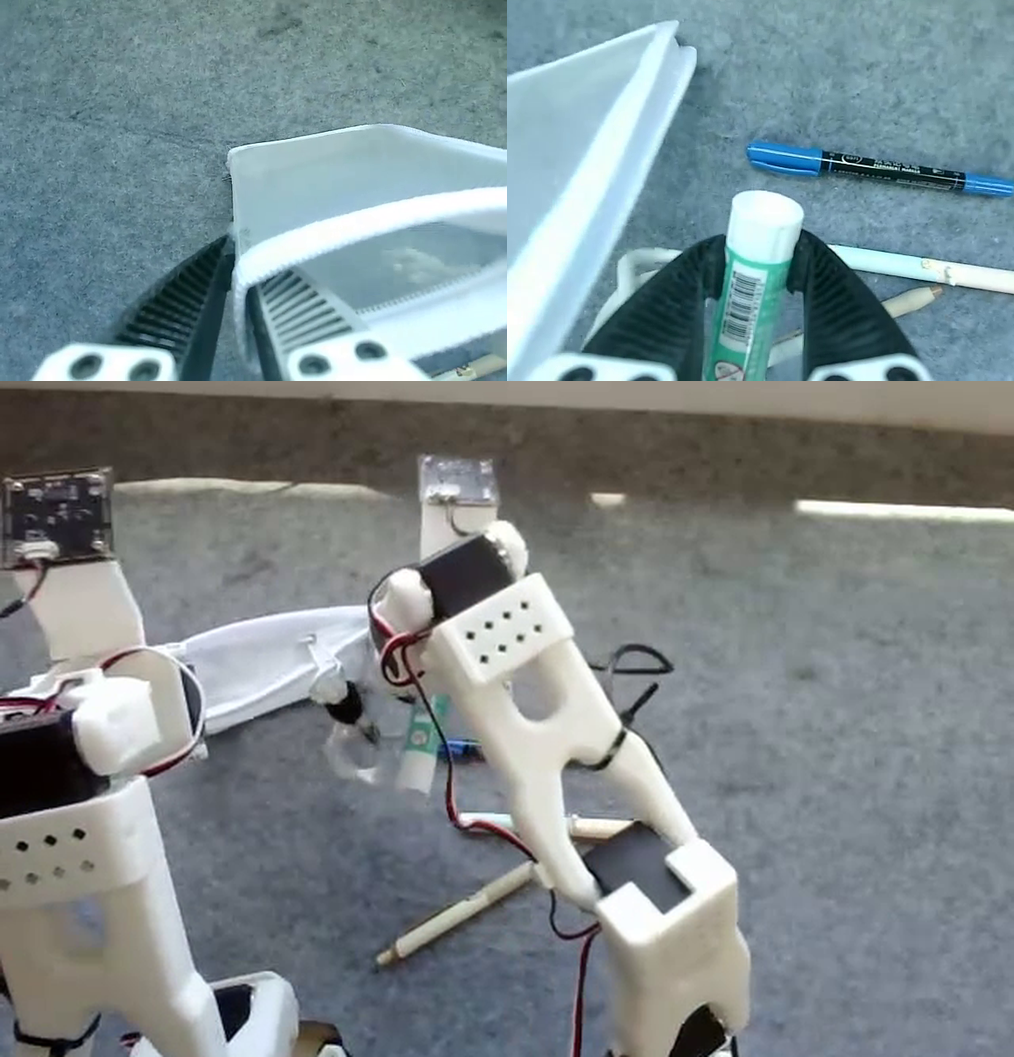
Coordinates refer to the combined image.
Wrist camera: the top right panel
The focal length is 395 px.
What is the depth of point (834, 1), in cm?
19.5
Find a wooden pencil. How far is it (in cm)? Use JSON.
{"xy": [908, 300], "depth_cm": 22.1}
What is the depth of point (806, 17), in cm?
19.8
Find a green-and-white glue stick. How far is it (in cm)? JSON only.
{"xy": [749, 302], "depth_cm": 11.9}
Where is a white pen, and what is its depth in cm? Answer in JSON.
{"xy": [925, 269], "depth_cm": 21.3}
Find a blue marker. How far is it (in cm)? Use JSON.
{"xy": [882, 168], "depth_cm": 20.4}
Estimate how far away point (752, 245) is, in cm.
11.6
